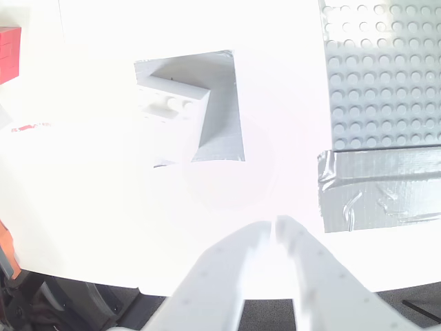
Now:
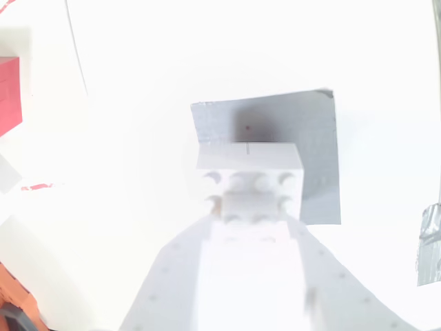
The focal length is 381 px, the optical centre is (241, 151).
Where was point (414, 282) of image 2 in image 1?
[321, 228]
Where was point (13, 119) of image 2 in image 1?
[12, 72]
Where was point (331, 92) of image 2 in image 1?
[230, 52]
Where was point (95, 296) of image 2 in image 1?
[59, 227]
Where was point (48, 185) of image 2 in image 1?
[33, 126]
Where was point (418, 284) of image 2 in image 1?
[326, 231]
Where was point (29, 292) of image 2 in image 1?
[7, 229]
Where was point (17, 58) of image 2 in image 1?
[19, 28]
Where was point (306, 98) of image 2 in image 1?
[213, 57]
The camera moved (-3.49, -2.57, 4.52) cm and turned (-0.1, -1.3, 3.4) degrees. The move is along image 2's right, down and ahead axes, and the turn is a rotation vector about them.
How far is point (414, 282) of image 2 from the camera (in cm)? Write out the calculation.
Match in image 1: (321, 228)
Lens distortion: too large to triangulate
Depth ≈ 15.8 cm
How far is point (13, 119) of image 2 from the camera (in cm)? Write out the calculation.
Match in image 1: (12, 72)
Lens distortion: too large to triangulate
Depth ≈ 14.3 cm
